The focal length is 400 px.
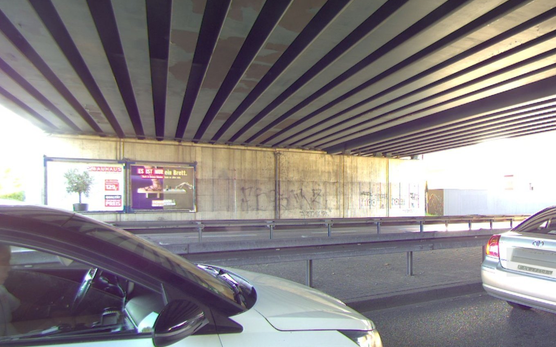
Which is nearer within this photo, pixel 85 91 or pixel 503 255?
pixel 503 255

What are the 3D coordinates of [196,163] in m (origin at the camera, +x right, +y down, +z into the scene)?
(-4.93, -0.59, 25.76)

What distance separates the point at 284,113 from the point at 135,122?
9965mm

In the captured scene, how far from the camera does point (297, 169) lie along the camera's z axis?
1124 inches

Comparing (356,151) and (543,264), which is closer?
(543,264)

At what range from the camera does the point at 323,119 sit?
65.4 ft

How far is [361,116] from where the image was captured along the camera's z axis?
18885 millimetres

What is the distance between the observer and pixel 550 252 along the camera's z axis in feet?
13.0

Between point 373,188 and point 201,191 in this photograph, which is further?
point 373,188

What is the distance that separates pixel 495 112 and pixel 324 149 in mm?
13815

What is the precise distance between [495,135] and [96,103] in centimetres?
2297

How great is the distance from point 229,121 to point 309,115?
4.38 metres

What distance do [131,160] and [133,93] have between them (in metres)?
9.23

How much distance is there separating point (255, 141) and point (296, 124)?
7.16m

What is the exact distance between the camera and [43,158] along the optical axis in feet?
73.8

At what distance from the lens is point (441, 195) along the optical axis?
115ft

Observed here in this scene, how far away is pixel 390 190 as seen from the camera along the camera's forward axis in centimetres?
3195

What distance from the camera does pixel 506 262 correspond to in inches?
172

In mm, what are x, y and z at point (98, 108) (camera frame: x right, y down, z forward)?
(-8561, -2977, 20802)

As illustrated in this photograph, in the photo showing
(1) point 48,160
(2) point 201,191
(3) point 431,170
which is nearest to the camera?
(1) point 48,160

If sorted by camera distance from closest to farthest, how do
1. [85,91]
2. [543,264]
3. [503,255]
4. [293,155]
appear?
[543,264], [503,255], [85,91], [293,155]

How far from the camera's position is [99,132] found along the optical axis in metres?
28.7

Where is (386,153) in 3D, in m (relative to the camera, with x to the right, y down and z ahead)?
(8.87, -1.56, 32.17)
